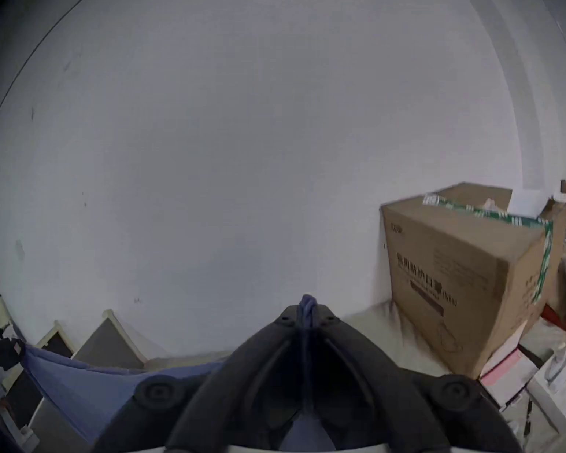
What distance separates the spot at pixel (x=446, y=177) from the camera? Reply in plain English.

Relative to the camera, the spot at pixel (x=446, y=177) sits at a depth of 29.5 inches.

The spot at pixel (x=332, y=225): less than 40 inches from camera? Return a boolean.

true

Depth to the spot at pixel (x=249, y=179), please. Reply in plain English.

Along the camera's viewing axis, the spot at pixel (x=249, y=179) is 29.8 inches out.

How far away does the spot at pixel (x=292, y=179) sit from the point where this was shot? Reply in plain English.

The estimated depth of the spot at pixel (x=292, y=179) from the camera is 30.1 inches.

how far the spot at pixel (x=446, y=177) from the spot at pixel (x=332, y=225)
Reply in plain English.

The spot at pixel (x=446, y=177) and the spot at pixel (x=332, y=225) are 23.9 inches apart.

